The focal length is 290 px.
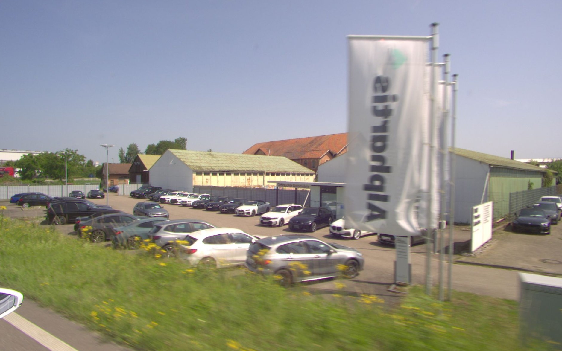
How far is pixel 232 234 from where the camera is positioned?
1121 cm

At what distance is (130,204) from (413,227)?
128 feet

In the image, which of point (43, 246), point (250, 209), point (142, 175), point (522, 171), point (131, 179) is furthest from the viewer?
point (131, 179)

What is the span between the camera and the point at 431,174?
5344 mm

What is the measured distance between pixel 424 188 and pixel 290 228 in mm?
14562

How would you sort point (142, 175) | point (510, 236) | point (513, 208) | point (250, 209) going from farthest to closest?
point (142, 175)
point (250, 209)
point (513, 208)
point (510, 236)

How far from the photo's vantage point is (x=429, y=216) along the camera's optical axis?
6632mm

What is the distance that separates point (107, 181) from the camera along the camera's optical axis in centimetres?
7695

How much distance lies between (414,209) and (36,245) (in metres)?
7.74

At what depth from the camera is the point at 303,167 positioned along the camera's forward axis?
67054 millimetres

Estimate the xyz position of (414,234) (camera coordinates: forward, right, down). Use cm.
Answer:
(545, 248, 105)

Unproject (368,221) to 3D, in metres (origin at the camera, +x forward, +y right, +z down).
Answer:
(5.69, 1.70, 0.86)

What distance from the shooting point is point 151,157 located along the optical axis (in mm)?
67446

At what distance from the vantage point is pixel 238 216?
2876 centimetres

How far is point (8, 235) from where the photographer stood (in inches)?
298

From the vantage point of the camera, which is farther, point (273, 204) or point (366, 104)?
point (273, 204)

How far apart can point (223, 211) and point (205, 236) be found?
65.6 feet

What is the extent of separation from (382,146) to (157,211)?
2331 cm

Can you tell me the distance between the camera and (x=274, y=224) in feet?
71.5

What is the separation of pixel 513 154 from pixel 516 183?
4117cm

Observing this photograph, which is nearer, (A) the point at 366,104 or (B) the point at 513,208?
(A) the point at 366,104

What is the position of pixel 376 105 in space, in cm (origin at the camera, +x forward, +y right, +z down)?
(543, 176, -124)

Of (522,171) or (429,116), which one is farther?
(522,171)
